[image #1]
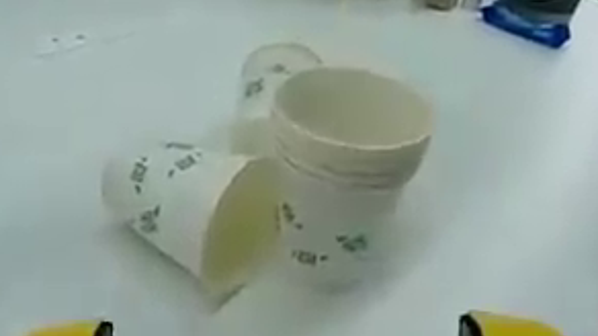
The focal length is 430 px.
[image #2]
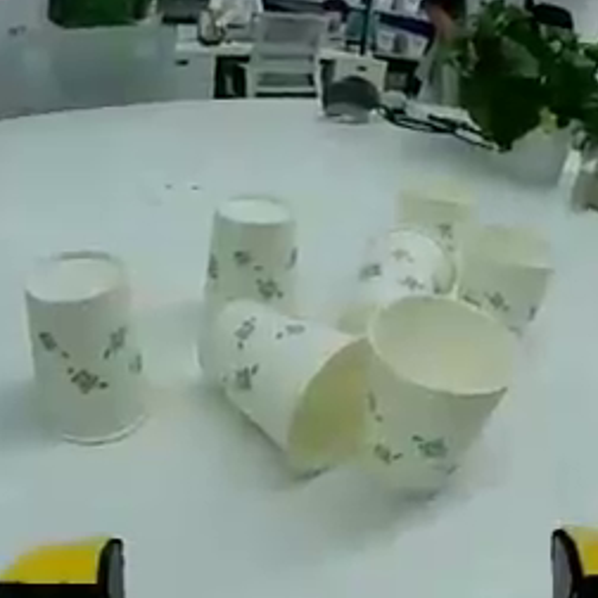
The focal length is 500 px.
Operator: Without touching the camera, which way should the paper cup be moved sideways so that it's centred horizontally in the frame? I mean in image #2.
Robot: left
